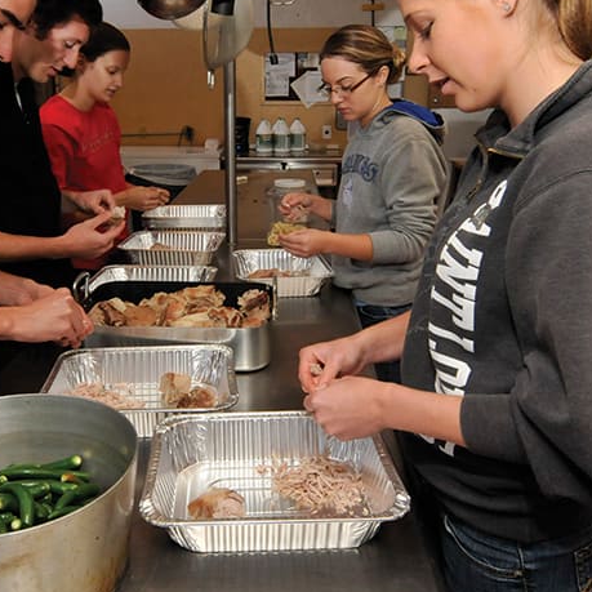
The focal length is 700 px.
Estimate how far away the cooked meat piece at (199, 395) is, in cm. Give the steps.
Opposite edges: (176, 402), (218, 402)
Actual size ≈ 7.8 cm
Size in the image = 218 - 176 = 42 px
Depth = focal length * actual size / size in the image = 700 * 7.8 / 42 = 130.0 cm
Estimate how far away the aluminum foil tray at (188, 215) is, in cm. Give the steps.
Opposite edges: (141, 217), (225, 217)
Actual size ≈ 38.4 cm
Size in the image = 225 - 141 = 84 px
Depth = focal length * actual size / size in the image = 700 * 38.4 / 84 = 320.0 cm
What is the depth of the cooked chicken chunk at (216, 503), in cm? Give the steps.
Opposite edges: (187, 505), (245, 504)
Actual size ≈ 8.9 cm
Size in the image = sqrt((245 - 187)^2 + (505 - 504)^2) = 58 px
Depth = focal length * actual size / size in the image = 700 * 8.9 / 58 = 107.4 cm
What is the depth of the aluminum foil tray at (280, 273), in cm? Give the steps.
Opposite edges: (232, 255), (328, 278)
Actual size ≈ 34.2 cm
Size in the image = sqrt((328 - 232)^2 + (278 - 255)^2) = 99 px
Depth = focal length * actual size / size in the image = 700 * 34.2 / 99 = 241.8 cm
